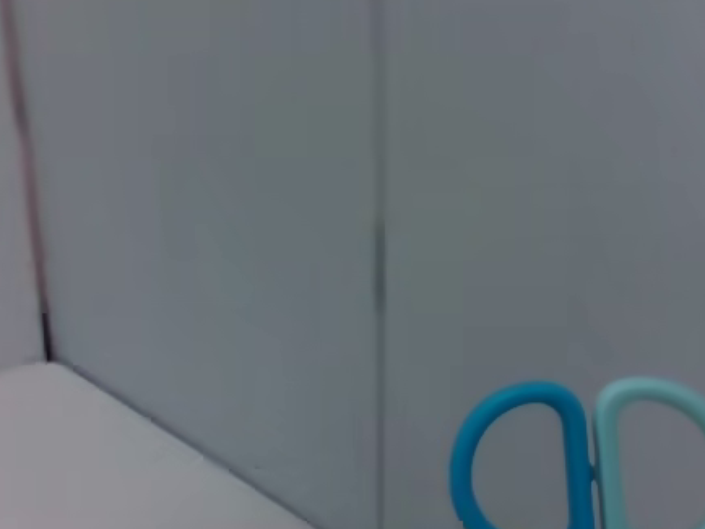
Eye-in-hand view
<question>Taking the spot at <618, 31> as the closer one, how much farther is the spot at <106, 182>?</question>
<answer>32.2 cm</answer>
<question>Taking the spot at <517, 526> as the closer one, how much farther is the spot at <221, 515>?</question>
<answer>14.2 cm</answer>
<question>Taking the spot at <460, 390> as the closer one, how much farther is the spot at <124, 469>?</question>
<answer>18.5 cm</answer>
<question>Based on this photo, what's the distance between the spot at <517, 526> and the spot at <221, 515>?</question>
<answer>21.5 cm</answer>
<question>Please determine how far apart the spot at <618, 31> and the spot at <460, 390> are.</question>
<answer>19.1 cm</answer>
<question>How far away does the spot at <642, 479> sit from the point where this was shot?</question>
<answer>41.0 cm</answer>
